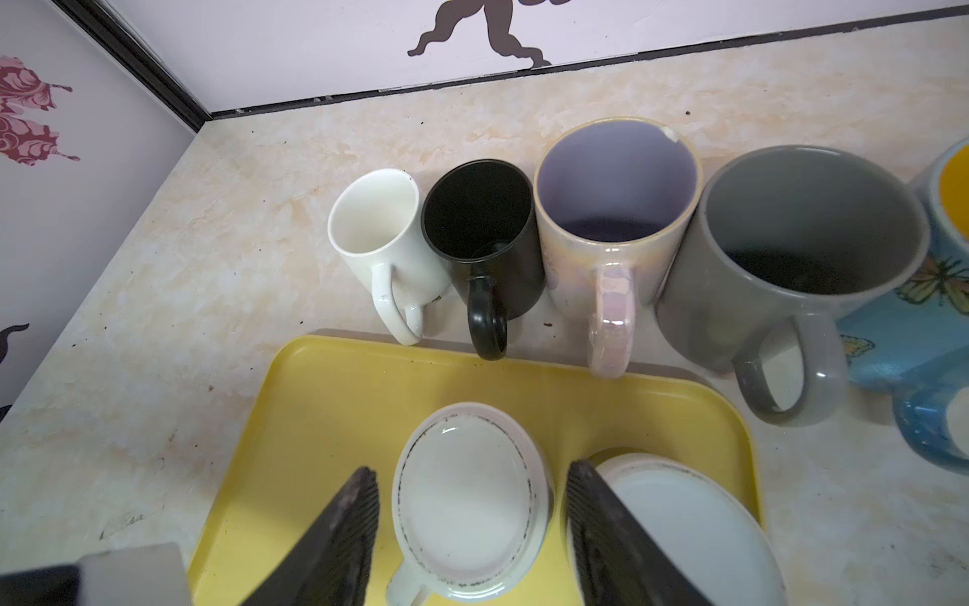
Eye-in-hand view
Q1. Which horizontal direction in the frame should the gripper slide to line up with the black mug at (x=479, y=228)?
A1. Right.

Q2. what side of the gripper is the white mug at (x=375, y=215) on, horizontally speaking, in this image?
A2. Left.

